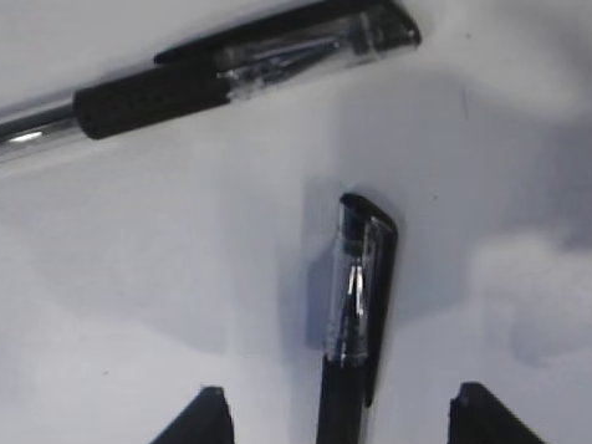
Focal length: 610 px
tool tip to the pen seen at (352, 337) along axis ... 2 centimetres
